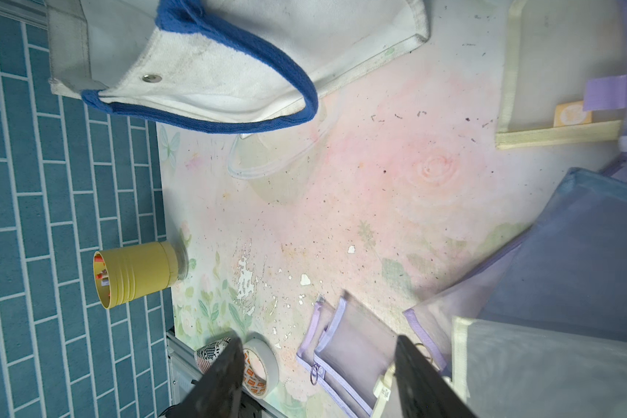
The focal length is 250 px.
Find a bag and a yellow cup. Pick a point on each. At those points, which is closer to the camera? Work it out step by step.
Bag: pixel (225, 58), depth: about 18.2 cm
Yellow cup: pixel (141, 268), depth: about 53.3 cm
Comparison: 18.2 < 53.3
Closer to the camera: bag
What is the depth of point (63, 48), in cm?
24.4
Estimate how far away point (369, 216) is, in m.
0.32
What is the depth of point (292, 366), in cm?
42.4
